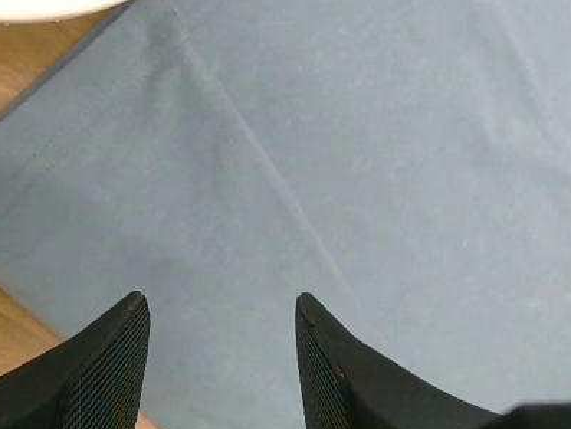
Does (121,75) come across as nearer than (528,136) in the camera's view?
Yes

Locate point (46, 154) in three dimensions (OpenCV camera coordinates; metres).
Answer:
(-0.090, -0.022, 0.206)

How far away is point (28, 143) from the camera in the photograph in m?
0.202

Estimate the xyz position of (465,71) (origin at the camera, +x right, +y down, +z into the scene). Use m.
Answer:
(0.097, -0.077, 0.315)

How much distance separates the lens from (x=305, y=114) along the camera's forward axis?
264mm

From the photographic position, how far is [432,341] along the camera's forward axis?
32.8 centimetres

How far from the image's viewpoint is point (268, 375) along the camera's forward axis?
27.1 cm

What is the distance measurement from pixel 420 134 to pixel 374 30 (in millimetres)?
59

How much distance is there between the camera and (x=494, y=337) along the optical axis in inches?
14.04

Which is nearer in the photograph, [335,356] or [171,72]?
[335,356]

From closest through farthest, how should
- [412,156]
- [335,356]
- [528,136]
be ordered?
1. [335,356]
2. [412,156]
3. [528,136]

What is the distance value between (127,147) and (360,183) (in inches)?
4.71

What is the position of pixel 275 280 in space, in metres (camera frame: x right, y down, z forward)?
(-0.005, 0.031, 0.266)

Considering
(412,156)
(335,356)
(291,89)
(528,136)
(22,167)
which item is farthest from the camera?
(528,136)

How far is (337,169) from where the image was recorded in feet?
0.911

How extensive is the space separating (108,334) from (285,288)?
0.546ft

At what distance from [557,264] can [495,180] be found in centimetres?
8.7

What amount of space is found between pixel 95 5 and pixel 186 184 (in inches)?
4.52

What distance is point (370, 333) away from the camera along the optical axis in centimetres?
30.2

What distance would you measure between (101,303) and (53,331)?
21mm

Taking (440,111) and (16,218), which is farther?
(440,111)

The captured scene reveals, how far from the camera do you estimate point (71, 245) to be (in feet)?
0.705

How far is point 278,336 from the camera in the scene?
271 mm
